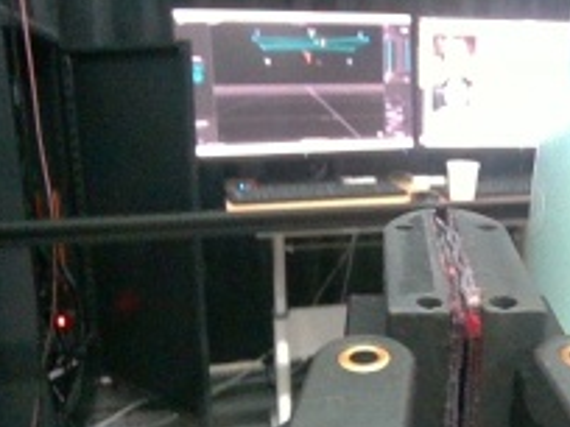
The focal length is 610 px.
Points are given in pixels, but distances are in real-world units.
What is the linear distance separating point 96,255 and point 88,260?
4.0cm

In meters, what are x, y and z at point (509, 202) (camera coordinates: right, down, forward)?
(0.422, -0.022, 1.091)

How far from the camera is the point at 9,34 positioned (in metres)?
1.321

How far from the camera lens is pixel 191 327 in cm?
164.6

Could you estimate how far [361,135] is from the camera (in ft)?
5.200

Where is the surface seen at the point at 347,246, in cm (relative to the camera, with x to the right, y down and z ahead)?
(19.7, 10.3, 184.7)

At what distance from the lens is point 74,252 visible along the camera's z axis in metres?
1.922

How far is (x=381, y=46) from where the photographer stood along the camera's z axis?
1.552 metres

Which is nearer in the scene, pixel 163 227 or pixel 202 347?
pixel 163 227

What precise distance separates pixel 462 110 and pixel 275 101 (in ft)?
1.634

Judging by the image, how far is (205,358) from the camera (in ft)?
5.374

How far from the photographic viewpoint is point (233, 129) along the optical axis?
154.3 cm

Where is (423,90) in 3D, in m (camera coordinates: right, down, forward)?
(0.367, -0.324, 1.581)

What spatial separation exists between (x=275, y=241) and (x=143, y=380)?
651mm

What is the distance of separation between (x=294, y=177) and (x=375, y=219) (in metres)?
0.581

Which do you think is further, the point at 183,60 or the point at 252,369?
the point at 252,369

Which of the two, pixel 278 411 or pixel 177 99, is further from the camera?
pixel 278 411

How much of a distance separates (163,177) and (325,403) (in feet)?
5.271

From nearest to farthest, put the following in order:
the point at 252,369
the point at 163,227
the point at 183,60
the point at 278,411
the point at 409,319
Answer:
the point at 409,319, the point at 163,227, the point at 183,60, the point at 278,411, the point at 252,369

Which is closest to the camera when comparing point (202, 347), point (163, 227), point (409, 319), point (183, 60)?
point (409, 319)

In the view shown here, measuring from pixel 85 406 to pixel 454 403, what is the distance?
6.463 feet

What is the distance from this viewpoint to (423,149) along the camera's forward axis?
5.295ft

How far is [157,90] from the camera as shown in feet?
5.191
